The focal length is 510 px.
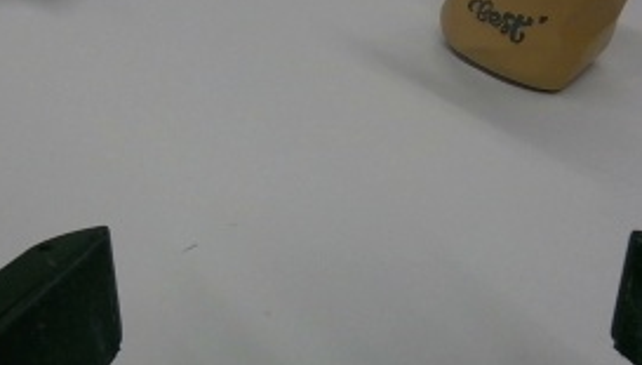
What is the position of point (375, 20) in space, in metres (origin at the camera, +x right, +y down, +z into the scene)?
(0.032, -0.095, 0.307)

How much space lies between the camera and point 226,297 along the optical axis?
17.8 centimetres

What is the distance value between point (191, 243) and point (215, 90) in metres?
0.095

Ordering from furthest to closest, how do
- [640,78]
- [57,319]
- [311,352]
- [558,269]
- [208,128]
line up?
[640,78] → [208,128] → [558,269] → [311,352] → [57,319]

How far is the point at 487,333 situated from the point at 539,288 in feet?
0.092

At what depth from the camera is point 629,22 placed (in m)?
0.303

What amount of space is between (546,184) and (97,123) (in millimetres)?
205

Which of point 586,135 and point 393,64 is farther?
point 393,64

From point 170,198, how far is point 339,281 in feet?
0.261

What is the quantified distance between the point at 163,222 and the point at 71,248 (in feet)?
0.407

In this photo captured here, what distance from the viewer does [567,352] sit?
0.537ft

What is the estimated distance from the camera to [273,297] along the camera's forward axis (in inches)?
7.01

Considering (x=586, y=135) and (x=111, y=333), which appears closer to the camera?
(x=111, y=333)

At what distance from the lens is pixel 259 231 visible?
198 mm

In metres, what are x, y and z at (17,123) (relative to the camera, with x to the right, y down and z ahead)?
(-0.144, -0.028, 0.243)

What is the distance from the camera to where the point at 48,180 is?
0.218 metres

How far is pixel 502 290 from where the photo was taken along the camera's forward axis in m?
0.180

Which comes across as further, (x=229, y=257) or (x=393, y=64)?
(x=393, y=64)

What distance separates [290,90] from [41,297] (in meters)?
0.203

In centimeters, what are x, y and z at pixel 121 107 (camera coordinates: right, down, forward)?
(-9.8, -3.6, 25.2)

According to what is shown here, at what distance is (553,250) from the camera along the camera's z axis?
0.630 ft

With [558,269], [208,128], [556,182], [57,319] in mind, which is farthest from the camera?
[208,128]

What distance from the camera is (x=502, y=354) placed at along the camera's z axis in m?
0.163
